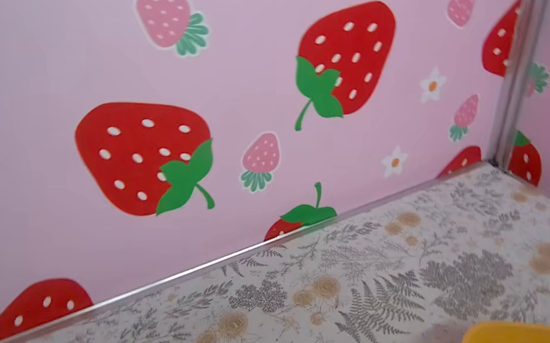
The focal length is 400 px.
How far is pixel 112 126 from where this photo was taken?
0.528 meters

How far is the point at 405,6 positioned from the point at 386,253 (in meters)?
0.375

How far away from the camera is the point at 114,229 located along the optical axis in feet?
1.939

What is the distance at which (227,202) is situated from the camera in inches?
25.69

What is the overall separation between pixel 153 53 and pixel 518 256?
61.6cm

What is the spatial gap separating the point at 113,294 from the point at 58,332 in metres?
0.087

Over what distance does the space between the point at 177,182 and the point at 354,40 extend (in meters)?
0.342

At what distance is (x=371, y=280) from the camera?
0.611 m

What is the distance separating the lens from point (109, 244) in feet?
1.960

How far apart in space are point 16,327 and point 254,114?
1.489ft

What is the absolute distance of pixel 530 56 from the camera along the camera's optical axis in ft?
2.499

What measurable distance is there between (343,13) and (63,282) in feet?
1.829

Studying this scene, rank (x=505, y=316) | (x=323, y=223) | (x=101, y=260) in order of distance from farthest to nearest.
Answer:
(x=323, y=223), (x=101, y=260), (x=505, y=316)

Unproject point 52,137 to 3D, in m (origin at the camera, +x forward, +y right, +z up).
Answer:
(0.503, -0.279, 0.041)

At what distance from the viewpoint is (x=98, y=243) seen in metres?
0.591

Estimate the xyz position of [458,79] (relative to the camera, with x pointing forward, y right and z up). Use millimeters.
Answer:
(752, 349, 165)

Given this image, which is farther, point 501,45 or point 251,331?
point 501,45

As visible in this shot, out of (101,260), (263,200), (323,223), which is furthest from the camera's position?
(323,223)

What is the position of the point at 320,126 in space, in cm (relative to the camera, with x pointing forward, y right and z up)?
(66.6, 7.6, 7.1)

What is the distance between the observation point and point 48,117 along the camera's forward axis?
0.491 m

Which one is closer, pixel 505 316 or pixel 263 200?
pixel 505 316

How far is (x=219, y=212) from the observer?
2.146 ft
